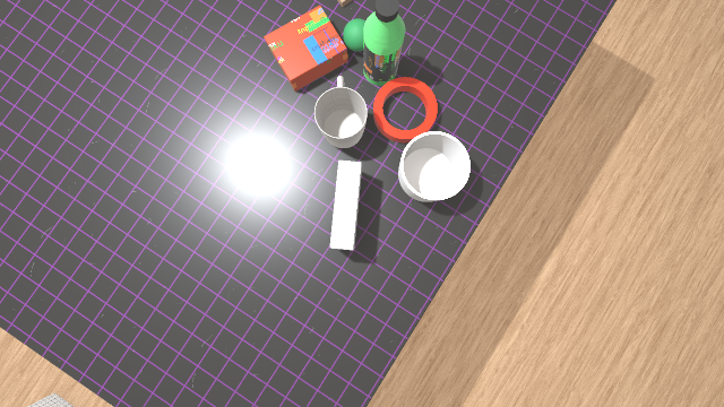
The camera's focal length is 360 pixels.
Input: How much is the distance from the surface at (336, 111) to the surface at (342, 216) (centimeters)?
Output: About 20 cm
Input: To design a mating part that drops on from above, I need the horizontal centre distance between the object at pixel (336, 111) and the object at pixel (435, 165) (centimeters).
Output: About 16 cm
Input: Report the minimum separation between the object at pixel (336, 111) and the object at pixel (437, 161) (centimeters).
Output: About 7 cm
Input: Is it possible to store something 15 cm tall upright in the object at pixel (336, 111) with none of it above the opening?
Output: No
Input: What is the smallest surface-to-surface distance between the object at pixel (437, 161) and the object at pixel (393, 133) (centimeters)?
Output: About 1 cm
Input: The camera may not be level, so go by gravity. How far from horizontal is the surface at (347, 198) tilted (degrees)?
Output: About 0 degrees
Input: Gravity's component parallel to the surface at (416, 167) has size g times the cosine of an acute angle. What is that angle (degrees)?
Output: About 90 degrees
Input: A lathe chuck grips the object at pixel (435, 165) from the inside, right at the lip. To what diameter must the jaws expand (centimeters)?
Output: About 10 cm
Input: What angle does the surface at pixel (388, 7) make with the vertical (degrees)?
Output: About 90 degrees
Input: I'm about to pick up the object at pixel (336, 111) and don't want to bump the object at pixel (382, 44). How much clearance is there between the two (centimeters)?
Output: About 4 cm
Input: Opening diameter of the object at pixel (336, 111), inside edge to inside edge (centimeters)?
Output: About 8 cm
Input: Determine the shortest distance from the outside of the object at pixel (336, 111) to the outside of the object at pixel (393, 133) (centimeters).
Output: About 2 cm
